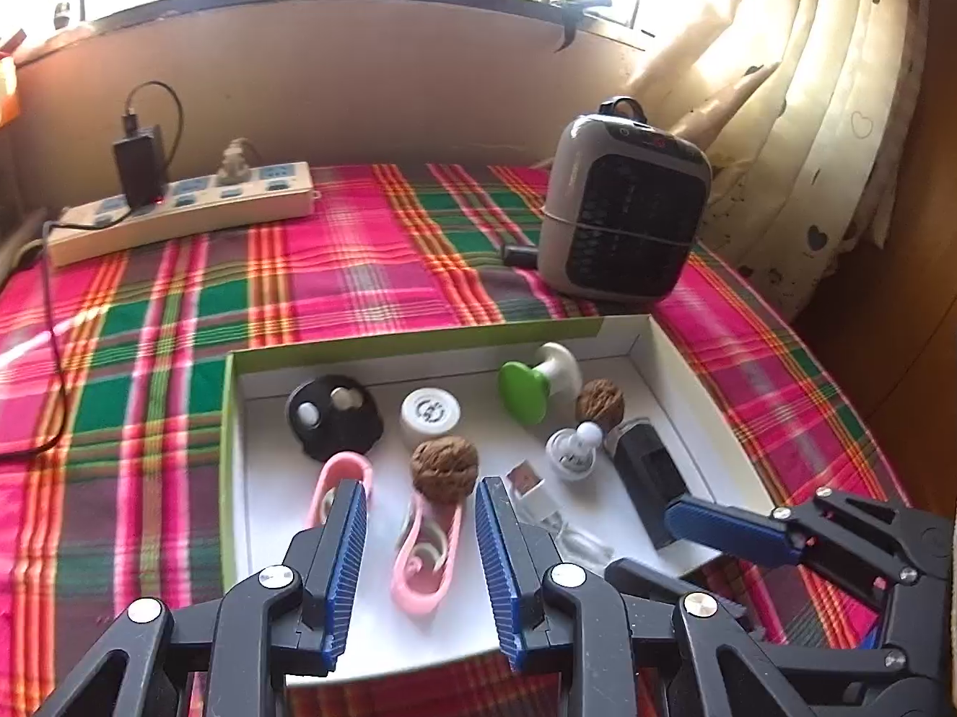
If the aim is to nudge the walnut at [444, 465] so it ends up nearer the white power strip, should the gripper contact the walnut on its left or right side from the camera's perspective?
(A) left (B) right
B
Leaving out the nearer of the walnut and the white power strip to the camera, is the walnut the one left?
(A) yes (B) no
B
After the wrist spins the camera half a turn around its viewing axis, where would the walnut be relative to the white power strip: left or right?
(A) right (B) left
B
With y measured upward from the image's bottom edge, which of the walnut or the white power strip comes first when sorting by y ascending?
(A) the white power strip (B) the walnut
B
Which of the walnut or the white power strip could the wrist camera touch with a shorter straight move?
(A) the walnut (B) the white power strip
A
